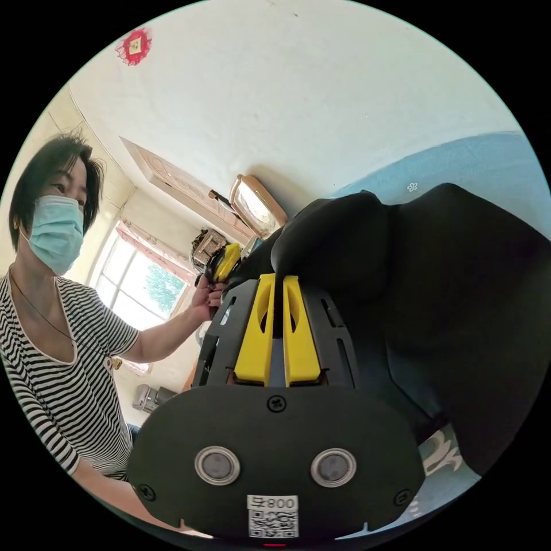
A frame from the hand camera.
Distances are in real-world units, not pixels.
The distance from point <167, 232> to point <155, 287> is 4 ft.
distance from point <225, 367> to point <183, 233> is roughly 11 ft
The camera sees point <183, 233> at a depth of 9 ft.
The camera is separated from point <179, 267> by 9 ft.
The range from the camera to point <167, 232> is 8 ft.
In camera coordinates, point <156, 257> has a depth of 8 ft.
